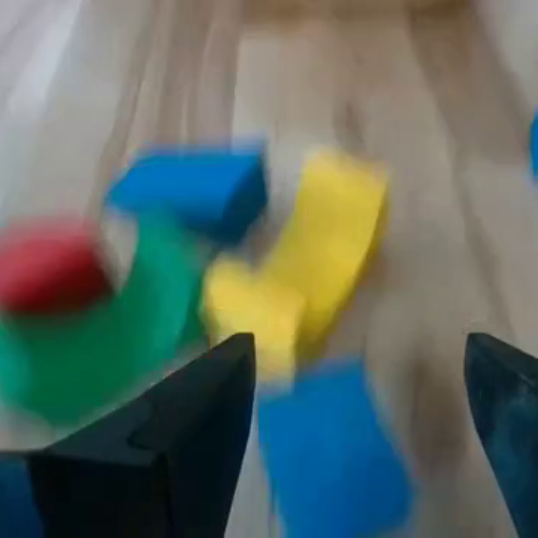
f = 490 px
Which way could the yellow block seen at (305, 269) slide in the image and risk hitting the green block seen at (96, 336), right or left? Left
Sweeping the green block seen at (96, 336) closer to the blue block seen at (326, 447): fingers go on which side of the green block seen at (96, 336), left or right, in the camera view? Left
